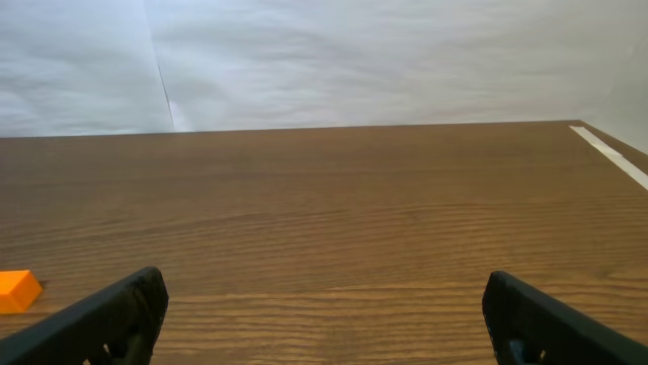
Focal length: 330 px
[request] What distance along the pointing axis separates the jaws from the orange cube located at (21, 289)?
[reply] 10.5 centimetres.
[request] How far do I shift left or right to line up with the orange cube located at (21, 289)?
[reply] 27.4 centimetres to the left.
